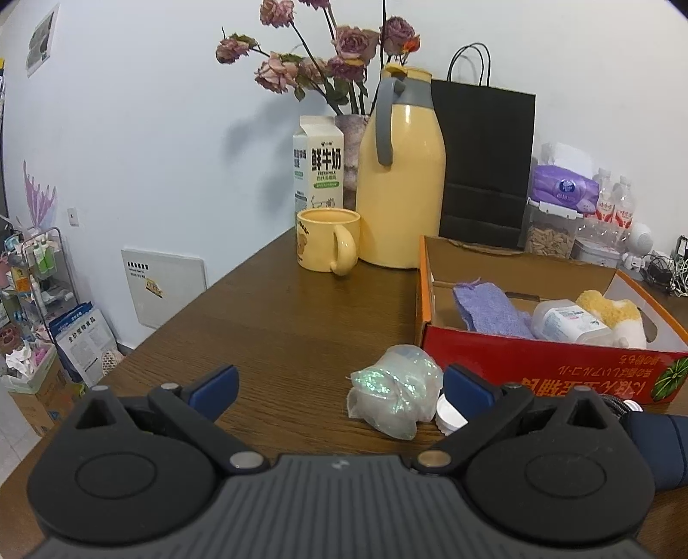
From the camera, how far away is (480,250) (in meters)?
0.403

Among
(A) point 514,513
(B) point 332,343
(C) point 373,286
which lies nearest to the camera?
(A) point 514,513

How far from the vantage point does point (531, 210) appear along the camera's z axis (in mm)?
512

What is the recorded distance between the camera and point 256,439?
0.208 metres

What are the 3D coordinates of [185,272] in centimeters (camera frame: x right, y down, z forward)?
(-50.6, -4.7, 95.3)

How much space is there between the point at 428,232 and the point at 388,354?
31.2 centimetres

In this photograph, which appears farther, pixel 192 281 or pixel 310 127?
pixel 192 281

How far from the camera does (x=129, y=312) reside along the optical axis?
1160 mm

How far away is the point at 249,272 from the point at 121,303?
1069 mm

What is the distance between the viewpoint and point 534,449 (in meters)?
0.055

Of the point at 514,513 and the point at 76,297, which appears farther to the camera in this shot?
the point at 76,297

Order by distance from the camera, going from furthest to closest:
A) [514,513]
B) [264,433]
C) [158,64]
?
[158,64], [264,433], [514,513]

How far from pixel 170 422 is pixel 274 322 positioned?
11.05 inches

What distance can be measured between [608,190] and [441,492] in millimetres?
789

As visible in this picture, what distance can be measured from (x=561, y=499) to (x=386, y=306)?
35.2 cm

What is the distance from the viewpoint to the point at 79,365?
100.3cm

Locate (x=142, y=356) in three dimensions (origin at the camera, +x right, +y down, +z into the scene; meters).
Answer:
(-0.204, 0.071, 0.278)

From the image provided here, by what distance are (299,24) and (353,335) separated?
0.718m

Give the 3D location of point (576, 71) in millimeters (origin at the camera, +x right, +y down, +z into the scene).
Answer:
(519, -477, 440)

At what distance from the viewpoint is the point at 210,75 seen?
2.200 feet

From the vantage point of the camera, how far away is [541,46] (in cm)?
44.4

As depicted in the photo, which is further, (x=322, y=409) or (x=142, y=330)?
(x=142, y=330)

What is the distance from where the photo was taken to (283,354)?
299mm
